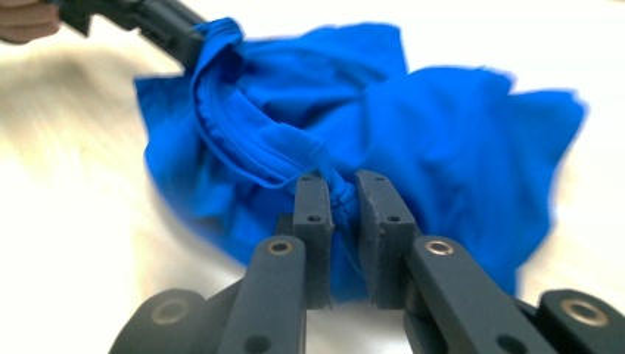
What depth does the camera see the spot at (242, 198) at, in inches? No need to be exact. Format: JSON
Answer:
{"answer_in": 6}
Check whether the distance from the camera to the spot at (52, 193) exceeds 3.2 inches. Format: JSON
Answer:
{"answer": true}
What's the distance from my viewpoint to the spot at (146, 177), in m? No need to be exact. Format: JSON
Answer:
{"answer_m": 0.18}
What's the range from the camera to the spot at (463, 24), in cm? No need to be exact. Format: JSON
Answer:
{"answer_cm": 26}
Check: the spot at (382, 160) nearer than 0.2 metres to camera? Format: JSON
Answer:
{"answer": true}
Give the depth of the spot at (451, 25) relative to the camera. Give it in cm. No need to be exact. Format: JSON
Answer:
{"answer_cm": 26}
